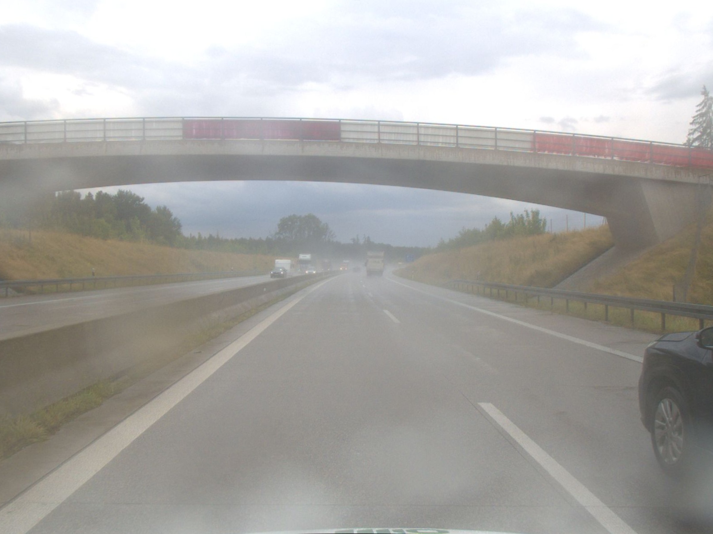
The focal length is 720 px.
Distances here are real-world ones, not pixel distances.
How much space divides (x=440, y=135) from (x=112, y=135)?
16.7 m

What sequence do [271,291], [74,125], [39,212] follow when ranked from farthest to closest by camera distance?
[39,212] → [74,125] → [271,291]

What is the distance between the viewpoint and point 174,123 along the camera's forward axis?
36.2m

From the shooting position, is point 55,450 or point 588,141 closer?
point 55,450

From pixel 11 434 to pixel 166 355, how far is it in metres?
6.45

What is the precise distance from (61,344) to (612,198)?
35396 mm

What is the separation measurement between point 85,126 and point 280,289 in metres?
14.5

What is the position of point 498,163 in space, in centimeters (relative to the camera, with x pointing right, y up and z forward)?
(722, 499, 3649)

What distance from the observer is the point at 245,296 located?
2981 centimetres

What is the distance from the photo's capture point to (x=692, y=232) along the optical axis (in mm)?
33257

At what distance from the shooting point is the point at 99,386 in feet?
27.3

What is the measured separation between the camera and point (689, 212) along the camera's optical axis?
121ft

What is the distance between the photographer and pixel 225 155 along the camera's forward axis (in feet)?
119

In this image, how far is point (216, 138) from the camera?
3648 centimetres

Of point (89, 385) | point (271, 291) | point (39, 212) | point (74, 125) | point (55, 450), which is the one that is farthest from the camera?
point (39, 212)

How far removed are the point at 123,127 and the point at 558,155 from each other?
22.0m

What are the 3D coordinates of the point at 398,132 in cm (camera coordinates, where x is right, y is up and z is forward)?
(212, 652, 3651)

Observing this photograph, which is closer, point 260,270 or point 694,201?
point 260,270

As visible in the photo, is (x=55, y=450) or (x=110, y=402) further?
(x=110, y=402)

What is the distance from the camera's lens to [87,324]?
9063mm

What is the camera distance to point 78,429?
6.84 meters

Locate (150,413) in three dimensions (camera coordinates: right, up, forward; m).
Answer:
(-2.11, -1.42, 7.35)

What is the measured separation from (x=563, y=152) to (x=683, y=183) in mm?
6337
